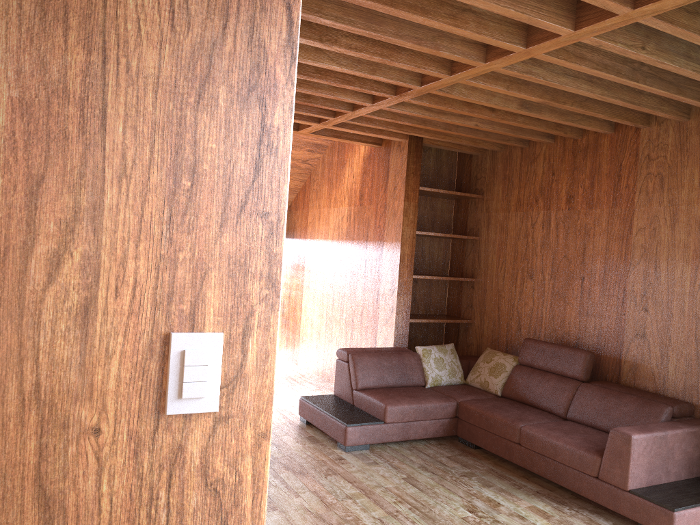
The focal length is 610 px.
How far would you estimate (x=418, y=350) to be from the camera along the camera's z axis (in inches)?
193

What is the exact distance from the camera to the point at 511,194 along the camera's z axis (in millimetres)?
5169

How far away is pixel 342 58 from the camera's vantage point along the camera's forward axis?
3242 mm

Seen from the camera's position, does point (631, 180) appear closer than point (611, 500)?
No

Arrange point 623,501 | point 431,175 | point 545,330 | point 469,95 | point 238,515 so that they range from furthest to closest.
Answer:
1. point 431,175
2. point 545,330
3. point 469,95
4. point 623,501
5. point 238,515

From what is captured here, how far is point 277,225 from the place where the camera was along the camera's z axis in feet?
3.28

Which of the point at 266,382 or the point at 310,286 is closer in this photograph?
the point at 266,382

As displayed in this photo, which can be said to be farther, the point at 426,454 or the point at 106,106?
the point at 426,454

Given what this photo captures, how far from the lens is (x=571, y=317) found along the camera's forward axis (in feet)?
14.9

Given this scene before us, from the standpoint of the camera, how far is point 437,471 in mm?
3759

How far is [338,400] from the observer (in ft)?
15.2

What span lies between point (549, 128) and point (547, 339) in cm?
161

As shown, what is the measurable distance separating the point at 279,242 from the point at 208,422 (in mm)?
310

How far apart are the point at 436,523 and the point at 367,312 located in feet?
8.77

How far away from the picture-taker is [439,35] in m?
2.86

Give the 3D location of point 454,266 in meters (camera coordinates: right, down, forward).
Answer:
(0.90, 0.01, 5.81)

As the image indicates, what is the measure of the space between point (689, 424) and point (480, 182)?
9.08 ft

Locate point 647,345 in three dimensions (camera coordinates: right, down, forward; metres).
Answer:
(1.89, 0.52, 3.97)

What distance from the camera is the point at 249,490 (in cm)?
100

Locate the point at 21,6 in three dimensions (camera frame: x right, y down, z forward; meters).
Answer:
(-0.45, -0.35, 0.81)

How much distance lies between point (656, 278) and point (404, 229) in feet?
6.50

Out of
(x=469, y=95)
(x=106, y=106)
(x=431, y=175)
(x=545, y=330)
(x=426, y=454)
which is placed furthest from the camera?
(x=431, y=175)
